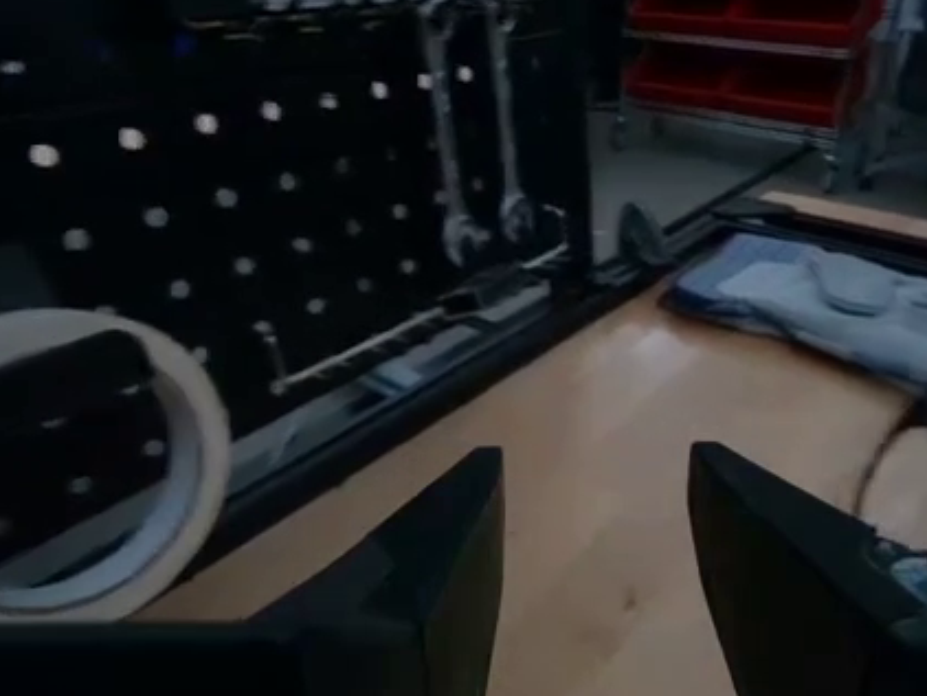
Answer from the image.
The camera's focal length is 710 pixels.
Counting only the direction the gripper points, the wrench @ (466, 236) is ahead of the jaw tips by 317 millimetres.
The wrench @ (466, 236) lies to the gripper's left.
